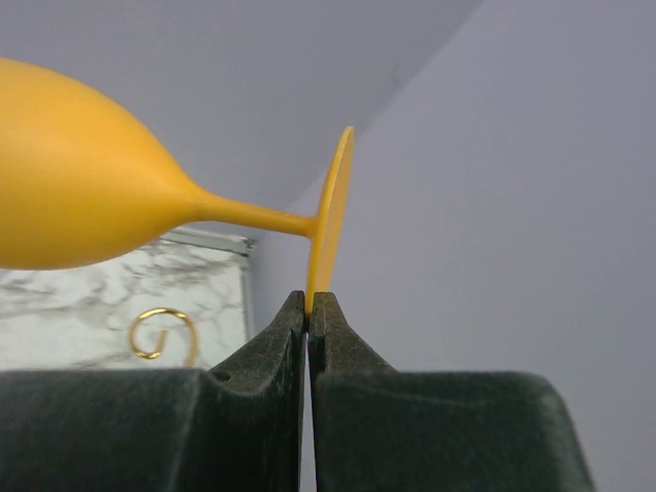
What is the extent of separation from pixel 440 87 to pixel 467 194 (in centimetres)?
14.1

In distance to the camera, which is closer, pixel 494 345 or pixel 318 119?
pixel 494 345

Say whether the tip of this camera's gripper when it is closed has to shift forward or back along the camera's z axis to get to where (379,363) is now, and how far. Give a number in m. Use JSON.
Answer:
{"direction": "back", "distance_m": 0.067}

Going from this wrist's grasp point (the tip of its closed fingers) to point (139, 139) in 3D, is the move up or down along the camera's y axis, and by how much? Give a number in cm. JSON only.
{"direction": "up", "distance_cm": 5.6}

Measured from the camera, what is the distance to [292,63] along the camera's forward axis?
0.46 meters

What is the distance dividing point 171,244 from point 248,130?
0.774ft

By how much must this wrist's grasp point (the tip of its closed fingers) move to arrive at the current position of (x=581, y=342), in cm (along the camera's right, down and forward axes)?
(20.1, 5.5, 15.9)

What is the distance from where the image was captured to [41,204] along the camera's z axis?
12.2cm

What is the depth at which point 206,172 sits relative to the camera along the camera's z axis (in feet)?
1.93

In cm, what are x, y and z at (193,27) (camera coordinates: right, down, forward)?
(-13.9, -22.4, 40.6)

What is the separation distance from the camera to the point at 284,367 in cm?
8.1

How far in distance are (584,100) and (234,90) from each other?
0.36m

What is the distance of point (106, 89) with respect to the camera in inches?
17.58

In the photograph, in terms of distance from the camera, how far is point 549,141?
353mm

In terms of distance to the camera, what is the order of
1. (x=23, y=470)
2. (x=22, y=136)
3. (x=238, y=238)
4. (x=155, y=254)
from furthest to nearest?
1. (x=238, y=238)
2. (x=155, y=254)
3. (x=22, y=136)
4. (x=23, y=470)

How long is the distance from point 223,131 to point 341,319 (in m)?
0.47

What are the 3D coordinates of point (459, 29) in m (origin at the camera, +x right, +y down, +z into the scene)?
(0.148, -0.250, 0.456)

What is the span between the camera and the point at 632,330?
0.28 metres

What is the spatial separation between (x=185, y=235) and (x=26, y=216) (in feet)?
1.87

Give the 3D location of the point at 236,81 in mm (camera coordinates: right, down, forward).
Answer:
(-110, -194, 469)

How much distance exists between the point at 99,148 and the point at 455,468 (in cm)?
13.9

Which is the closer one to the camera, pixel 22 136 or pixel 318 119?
pixel 22 136

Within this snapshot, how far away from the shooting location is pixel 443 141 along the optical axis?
452 millimetres

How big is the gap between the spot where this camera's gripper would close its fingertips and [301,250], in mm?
499

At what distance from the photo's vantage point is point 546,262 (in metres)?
0.34

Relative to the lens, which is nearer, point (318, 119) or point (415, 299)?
point (415, 299)

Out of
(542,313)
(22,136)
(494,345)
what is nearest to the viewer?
(22,136)
